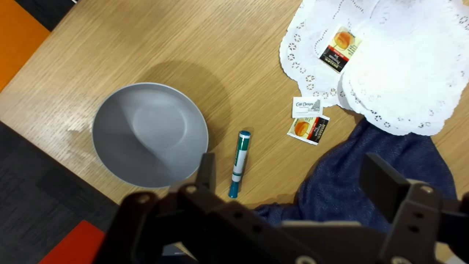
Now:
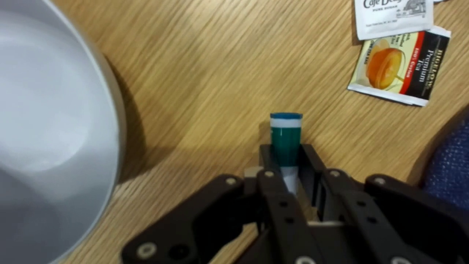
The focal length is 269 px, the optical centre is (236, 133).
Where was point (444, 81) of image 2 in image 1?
[325, 136]
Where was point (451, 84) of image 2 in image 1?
[328, 138]
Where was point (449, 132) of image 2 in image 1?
[326, 156]
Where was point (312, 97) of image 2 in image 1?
[272, 135]
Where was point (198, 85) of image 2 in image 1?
[228, 124]
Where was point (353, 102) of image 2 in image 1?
[288, 139]
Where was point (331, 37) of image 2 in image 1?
[282, 114]
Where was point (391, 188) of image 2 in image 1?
on the gripper
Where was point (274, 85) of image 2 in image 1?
[257, 129]
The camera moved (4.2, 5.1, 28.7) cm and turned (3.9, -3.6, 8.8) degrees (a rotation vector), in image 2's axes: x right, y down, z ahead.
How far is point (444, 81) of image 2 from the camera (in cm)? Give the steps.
Match in image 1: (325, 136)
Lens distortion: small
With the camera's turn undone = (325, 136) rotated by (-3.9, 3.6, -8.8) degrees = (345, 139)
Shift in x = 345 - 444 = -99 px
Pixels from centre = 345 - 236 = 109 px
Depth = (focal length * move right - pixels from centre * move ahead) / shift = (269 * 4.2 - 109 * 28.7) / (-99) = (1129.8 - 3128.3) / (-99) = -1998.5 / (-99) = 20.2 cm
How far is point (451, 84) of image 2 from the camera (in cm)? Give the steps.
Match in image 1: (328, 138)
Lens distortion: small
With the camera's turn undone = (328, 138) rotated by (-3.9, 3.6, -8.8) degrees = (349, 141)
Shift in x = 349 - 451 = -102 px
Pixels from centre = 349 - 236 = 113 px
Depth = (focal length * move right - pixels from centre * move ahead) / shift = (269 * 4.2 - 113 * 28.7) / (-102) = (1129.8 - 3243.1) / (-102) = -2113.3 / (-102) = 20.7 cm
